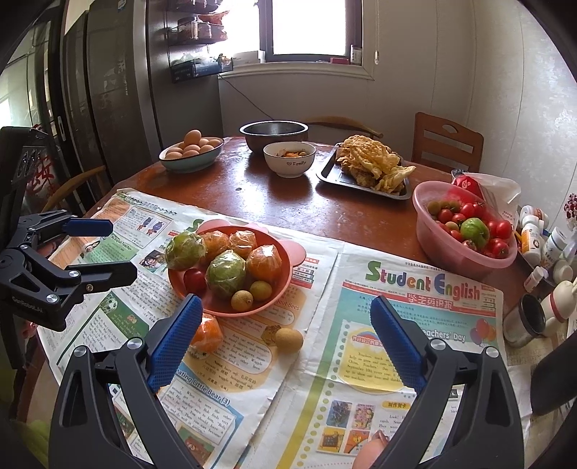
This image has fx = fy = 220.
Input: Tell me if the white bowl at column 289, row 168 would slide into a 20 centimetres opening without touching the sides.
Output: yes
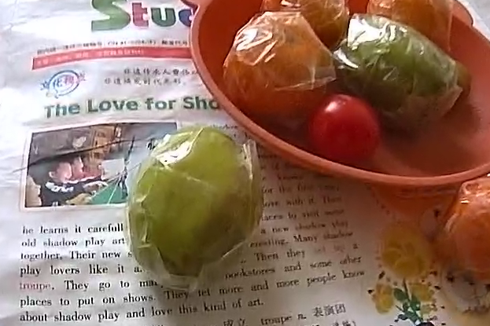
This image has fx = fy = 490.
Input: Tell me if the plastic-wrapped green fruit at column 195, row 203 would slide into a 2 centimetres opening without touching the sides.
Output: no
